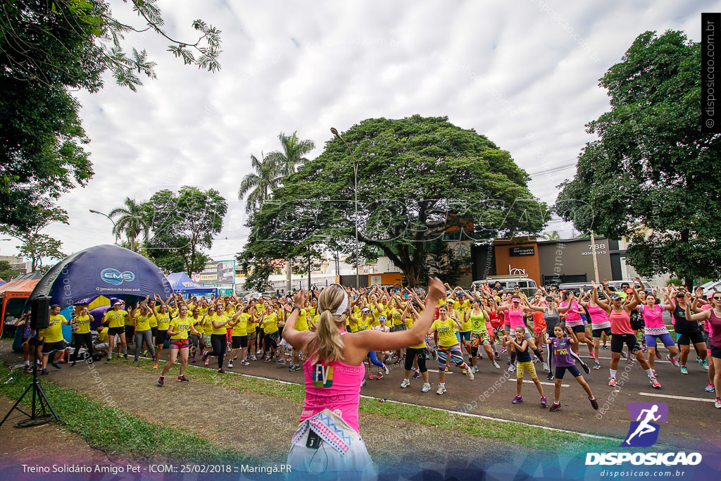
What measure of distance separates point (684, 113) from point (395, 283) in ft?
81.2

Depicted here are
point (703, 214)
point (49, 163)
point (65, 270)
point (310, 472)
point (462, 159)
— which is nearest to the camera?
point (310, 472)

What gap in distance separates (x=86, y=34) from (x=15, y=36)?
0.87m

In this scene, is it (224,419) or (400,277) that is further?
(400,277)

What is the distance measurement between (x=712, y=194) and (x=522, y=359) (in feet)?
47.7

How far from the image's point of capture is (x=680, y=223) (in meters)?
14.6

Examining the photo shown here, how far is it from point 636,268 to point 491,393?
47.5 ft

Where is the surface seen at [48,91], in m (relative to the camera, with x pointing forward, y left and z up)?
(7.80, 6.90, 3.28)

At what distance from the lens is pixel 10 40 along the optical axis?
20.6 feet

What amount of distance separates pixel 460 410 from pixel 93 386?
805cm

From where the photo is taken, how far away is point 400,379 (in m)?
8.33

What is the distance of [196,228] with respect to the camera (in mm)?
32094

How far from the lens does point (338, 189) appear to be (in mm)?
24641

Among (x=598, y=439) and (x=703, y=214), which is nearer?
(x=598, y=439)

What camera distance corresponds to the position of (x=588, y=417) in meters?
5.56

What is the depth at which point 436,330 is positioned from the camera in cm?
826

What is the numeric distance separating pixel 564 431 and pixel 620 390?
2.87m

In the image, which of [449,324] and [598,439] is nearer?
[598,439]

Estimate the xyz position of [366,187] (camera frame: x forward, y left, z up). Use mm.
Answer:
(24031, -407, 3593)

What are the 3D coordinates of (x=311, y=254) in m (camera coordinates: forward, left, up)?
(26.52, 3.67, -1.06)

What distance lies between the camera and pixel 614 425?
17.2 ft

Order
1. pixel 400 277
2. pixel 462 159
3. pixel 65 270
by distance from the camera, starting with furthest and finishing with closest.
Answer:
pixel 400 277, pixel 462 159, pixel 65 270

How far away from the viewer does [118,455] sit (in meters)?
4.52
